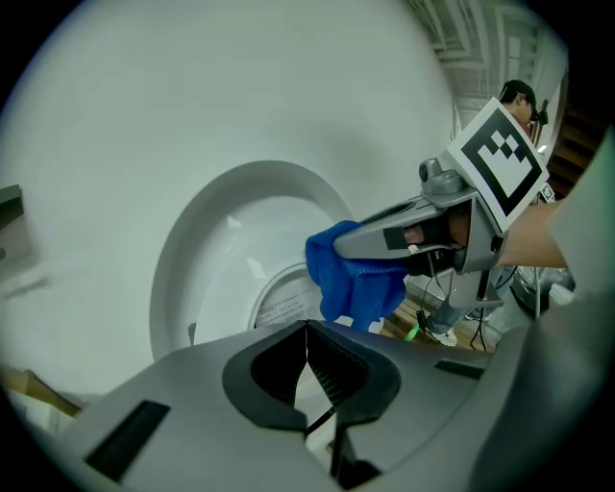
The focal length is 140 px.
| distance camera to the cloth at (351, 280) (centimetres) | 16 |
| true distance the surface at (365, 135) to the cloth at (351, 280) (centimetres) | 38 |
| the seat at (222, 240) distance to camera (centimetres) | 16 |
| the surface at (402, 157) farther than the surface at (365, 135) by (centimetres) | 12 |
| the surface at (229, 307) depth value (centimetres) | 13 |
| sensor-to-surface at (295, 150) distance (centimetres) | 23 |
